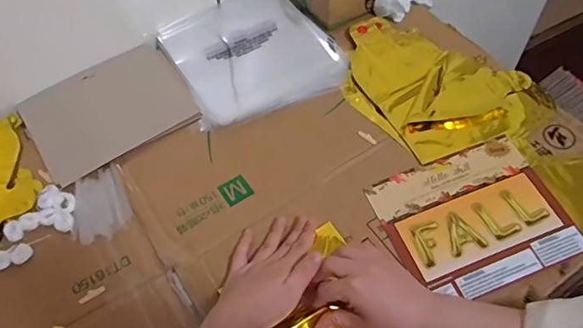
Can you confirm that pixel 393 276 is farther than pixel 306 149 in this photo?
No

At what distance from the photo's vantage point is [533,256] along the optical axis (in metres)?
0.506

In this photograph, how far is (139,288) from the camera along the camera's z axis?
509mm

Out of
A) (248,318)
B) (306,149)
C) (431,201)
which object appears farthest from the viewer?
(306,149)

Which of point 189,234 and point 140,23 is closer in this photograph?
point 189,234

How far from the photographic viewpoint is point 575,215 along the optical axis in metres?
0.533

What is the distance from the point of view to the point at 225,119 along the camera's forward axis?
889mm

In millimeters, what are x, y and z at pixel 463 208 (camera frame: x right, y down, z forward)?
(195, 50, 538)

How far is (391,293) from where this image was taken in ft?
1.432

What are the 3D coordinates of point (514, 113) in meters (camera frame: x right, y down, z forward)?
(0.290, -0.066, 0.618)

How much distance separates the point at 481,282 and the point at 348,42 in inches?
15.10

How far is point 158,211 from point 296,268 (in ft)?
0.634

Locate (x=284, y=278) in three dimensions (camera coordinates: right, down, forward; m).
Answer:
(-0.006, 0.108, 0.449)

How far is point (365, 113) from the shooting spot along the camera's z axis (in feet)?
2.072

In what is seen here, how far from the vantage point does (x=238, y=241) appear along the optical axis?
1.749ft

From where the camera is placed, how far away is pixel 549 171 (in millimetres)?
565

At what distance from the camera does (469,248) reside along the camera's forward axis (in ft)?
1.689

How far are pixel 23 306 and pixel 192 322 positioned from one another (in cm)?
17.9

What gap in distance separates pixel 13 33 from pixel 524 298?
70.5cm

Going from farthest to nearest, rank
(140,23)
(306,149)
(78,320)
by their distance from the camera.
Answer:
(140,23), (306,149), (78,320)

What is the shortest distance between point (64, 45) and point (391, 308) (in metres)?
0.576

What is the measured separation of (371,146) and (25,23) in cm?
48.9
